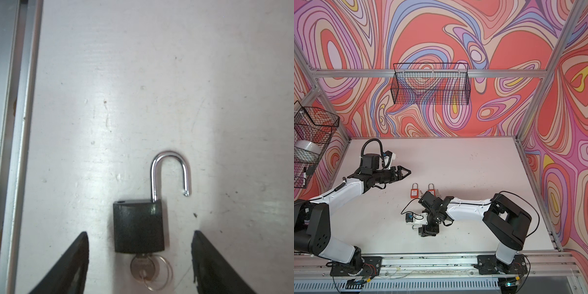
1. In the wrist camera image, what side-to-side and up-down translation aligns the tool tip with the silver key located at 142,271?
4 mm to the right and 32 mm down.
2. How far forward must the end effector still travel before its fingertips draw level with the black padlock located at 138,229?
Around 9 mm to go.
3. How far do the fingertips need to slide left or right to match up with the black padlock located at 138,229?
About 2 mm to the right.
